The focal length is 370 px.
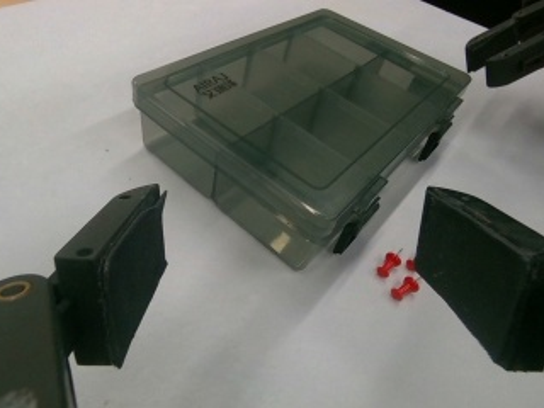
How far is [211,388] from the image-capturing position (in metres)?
0.150

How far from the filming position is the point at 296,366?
0.535ft

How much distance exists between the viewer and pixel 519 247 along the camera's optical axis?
0.072 metres

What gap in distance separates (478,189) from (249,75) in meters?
0.181

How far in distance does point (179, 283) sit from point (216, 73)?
12.6 cm

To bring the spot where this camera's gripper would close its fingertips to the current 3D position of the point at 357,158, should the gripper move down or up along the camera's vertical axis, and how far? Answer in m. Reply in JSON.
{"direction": "up", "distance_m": 0.025}

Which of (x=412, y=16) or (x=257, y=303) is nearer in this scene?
(x=257, y=303)

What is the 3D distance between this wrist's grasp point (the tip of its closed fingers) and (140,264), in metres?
0.047

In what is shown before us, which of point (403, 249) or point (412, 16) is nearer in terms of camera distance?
point (403, 249)

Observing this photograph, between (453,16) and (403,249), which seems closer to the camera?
(403,249)

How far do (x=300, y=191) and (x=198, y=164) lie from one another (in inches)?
2.48

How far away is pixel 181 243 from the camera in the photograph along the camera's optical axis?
19.0 cm

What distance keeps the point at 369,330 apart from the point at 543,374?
0.291 ft

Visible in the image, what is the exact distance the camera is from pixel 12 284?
0.066 m

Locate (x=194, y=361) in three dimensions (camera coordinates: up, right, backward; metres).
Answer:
(-0.067, -0.033, -0.155)

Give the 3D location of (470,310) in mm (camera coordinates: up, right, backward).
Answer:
(-23, 44, -83)

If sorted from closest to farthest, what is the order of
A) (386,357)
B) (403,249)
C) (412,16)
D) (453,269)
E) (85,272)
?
(85,272) < (453,269) < (386,357) < (403,249) < (412,16)

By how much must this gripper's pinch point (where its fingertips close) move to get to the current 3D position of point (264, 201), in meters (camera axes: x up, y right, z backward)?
(0.003, -0.008, -0.060)

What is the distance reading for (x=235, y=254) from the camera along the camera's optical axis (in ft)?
0.633

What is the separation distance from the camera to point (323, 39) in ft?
0.980

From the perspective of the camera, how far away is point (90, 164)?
21.2 centimetres

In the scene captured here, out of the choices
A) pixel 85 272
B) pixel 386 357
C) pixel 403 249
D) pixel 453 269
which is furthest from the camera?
pixel 403 249

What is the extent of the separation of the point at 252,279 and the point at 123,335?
11.4 cm

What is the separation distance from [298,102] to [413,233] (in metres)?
0.107

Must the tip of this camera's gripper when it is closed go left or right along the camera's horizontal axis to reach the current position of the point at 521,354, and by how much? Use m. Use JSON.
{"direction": "right", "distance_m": 0.044}

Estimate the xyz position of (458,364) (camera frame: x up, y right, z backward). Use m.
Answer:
(-0.077, 0.089, -0.180)

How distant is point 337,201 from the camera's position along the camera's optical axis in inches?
6.60
